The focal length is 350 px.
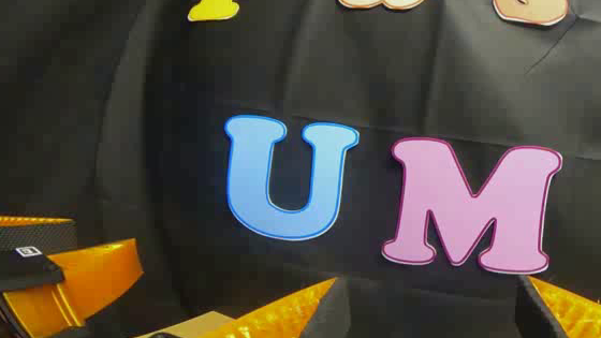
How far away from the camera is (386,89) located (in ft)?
2.849

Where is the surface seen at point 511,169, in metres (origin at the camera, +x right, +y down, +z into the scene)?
(0.489, 0.009, 0.696)

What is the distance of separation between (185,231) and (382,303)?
1.930 ft

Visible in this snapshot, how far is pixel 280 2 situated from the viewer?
933 millimetres

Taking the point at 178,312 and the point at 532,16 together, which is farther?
the point at 178,312

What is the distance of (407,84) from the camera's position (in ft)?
2.770

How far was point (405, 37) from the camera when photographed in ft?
2.804

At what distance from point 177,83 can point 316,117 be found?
1.429 ft

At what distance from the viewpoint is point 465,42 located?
2.510ft

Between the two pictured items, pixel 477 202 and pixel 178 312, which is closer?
pixel 477 202

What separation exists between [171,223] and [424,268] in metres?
0.714

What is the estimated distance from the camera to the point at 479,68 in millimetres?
746

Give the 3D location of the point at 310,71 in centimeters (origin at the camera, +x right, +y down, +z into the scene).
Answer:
(1.9, -30.5, 93.0)

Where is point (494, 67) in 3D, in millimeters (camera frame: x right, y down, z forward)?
(480, -296, 732)

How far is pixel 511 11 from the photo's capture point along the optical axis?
28.74 inches

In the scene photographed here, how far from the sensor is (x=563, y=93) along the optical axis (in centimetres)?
65.0

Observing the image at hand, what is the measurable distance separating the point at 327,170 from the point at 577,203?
641 mm

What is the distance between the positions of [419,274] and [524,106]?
54.7cm

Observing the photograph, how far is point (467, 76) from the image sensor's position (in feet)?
2.496

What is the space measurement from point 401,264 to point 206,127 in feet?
2.174
